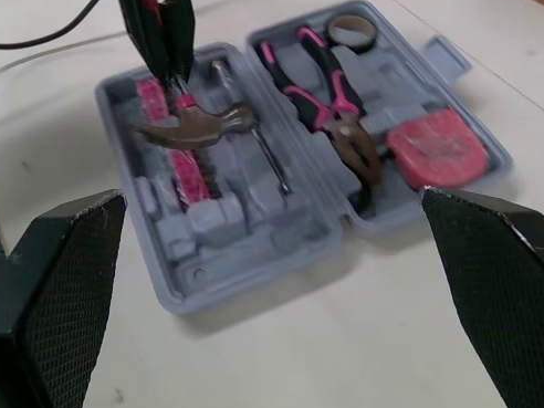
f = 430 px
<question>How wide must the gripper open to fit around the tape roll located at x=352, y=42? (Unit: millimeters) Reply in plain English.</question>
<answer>The width across the tape roll located at x=352, y=42 works out to 41 mm.</answer>
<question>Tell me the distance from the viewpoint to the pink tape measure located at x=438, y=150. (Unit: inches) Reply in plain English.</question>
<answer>The pink tape measure located at x=438, y=150 is at a depth of 11 in.</answer>
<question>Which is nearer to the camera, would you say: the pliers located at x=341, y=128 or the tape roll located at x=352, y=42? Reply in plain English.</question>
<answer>In the comparison between the pliers located at x=341, y=128 and the tape roll located at x=352, y=42, the closer to the camera is the pliers.</answer>
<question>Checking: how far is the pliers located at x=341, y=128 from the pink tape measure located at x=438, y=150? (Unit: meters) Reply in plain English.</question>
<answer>The direct distance between the pliers located at x=341, y=128 and the pink tape measure located at x=438, y=150 works out to 0.07 m.</answer>
